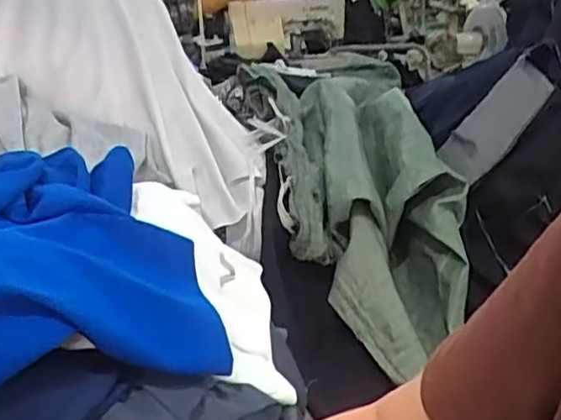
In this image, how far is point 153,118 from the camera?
1.082 metres

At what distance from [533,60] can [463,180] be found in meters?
0.274

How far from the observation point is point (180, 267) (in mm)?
663

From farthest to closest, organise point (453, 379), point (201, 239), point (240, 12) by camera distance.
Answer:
point (240, 12), point (201, 239), point (453, 379)

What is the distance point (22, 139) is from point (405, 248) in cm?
67.1

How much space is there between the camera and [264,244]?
114.8cm

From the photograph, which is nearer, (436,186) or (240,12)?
(436,186)

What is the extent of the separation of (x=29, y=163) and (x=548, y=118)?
3.008 feet

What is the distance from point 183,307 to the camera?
0.633 m

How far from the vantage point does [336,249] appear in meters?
1.164

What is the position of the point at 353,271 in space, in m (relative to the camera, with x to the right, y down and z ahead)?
(0.118, 0.100, 1.089)

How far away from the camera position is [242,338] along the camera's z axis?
748mm

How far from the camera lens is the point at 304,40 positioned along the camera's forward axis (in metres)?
2.624

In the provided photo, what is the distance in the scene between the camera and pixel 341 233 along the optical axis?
3.844ft

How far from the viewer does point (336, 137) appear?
1.286 meters

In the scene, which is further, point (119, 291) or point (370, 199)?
point (370, 199)

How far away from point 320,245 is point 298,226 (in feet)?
0.166

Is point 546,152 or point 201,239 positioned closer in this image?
point 201,239

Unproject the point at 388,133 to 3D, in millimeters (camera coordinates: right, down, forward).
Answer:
(212, -149, 1324)

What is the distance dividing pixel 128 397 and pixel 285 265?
1.914 ft

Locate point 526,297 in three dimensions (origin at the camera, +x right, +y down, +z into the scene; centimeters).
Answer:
(10.2, 3.7, 28.4)

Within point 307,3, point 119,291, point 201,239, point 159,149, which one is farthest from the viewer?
point 307,3

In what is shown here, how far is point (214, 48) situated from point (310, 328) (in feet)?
6.256
